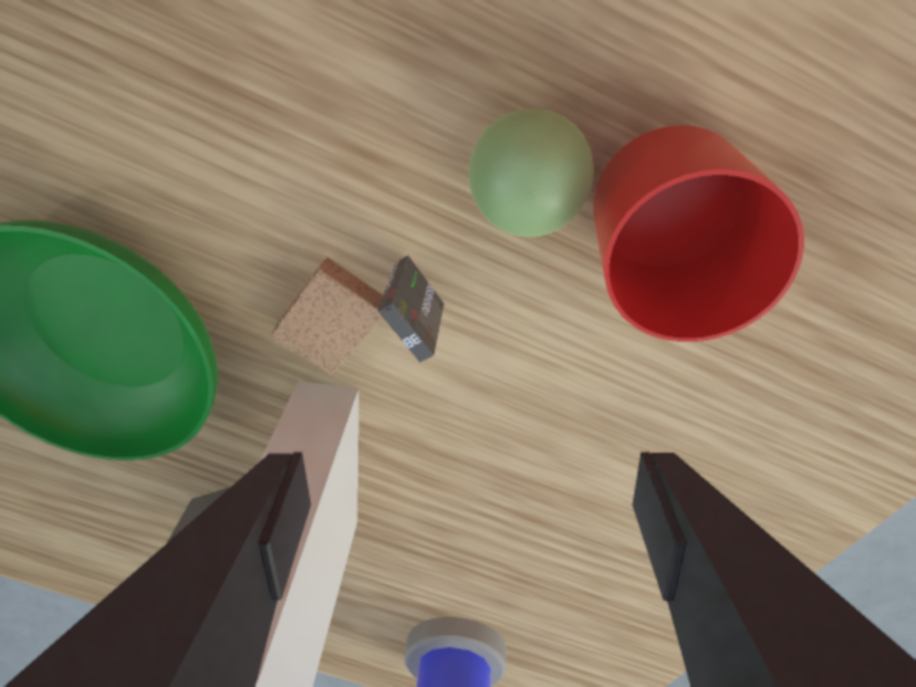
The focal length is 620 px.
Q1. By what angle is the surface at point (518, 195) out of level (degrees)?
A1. About 10°.

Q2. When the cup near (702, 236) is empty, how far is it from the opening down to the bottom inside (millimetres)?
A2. About 67 millimeters.

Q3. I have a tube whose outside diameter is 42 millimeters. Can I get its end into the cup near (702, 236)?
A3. Yes.

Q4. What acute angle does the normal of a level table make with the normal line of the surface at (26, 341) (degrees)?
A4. About 28°.

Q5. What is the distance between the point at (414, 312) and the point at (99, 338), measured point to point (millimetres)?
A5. About 212 millimeters.

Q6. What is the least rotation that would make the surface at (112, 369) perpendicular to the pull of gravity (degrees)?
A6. About 0°.

